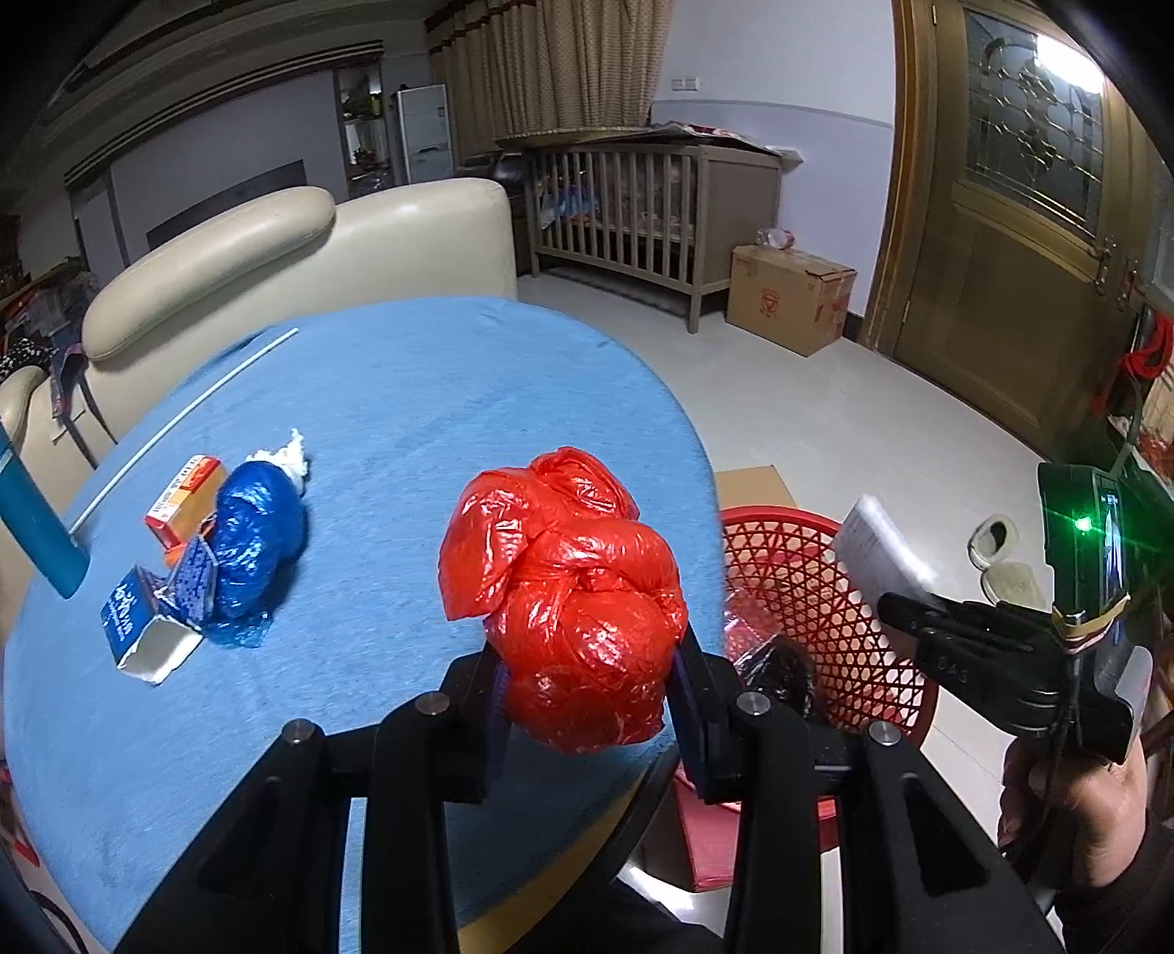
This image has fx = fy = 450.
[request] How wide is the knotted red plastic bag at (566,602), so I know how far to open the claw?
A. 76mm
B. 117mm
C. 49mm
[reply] C
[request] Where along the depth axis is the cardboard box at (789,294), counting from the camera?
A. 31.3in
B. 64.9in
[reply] B
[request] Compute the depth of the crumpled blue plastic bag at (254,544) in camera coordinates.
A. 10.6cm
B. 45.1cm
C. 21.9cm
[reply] C
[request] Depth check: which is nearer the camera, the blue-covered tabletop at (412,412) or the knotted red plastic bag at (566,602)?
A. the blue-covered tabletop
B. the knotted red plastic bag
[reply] B
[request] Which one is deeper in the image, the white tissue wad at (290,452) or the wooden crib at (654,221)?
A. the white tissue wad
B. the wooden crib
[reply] B
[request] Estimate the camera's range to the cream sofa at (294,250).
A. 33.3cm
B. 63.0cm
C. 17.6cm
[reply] B
